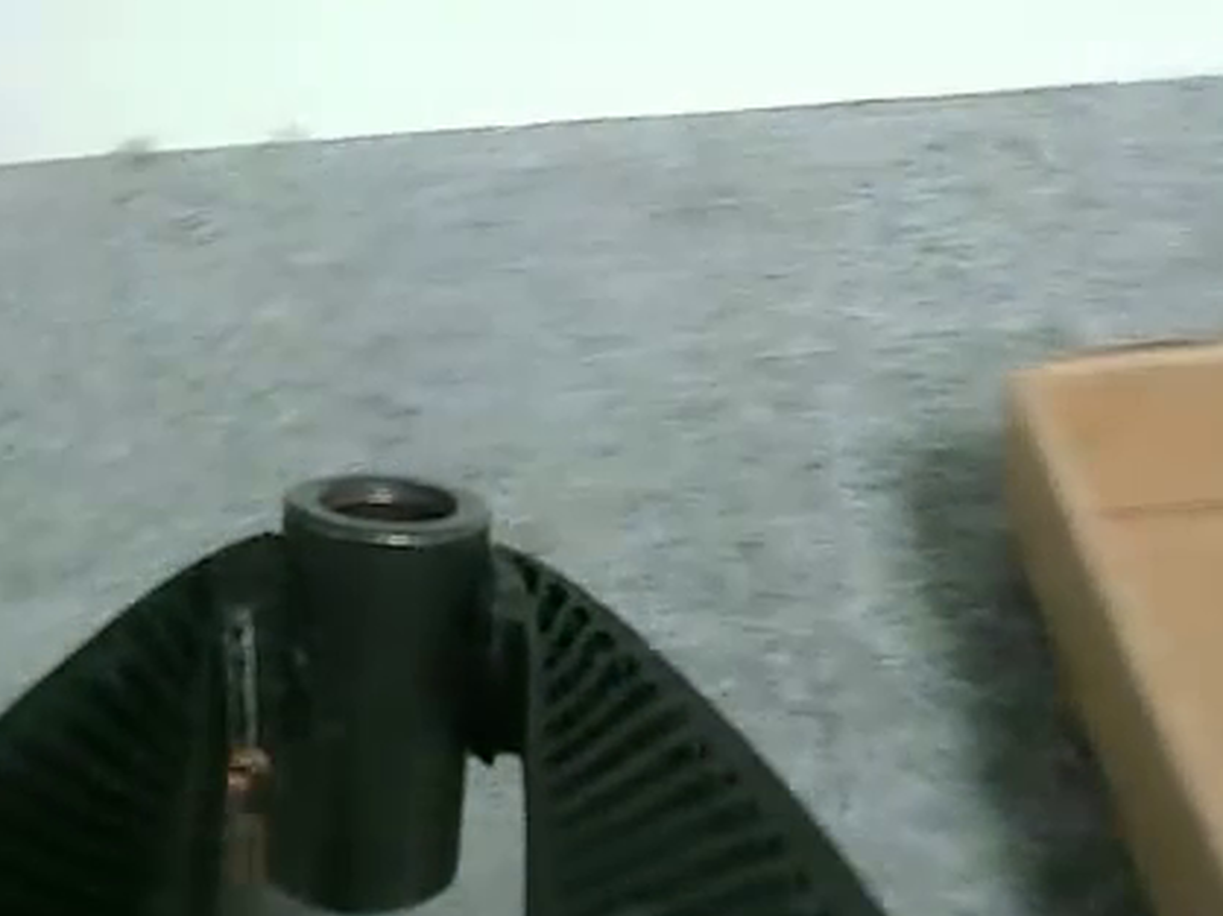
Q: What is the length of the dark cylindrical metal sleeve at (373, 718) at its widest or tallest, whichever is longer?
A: That's around 39 millimeters.
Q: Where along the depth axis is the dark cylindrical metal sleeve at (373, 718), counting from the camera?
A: I'd estimate 116 millimeters.
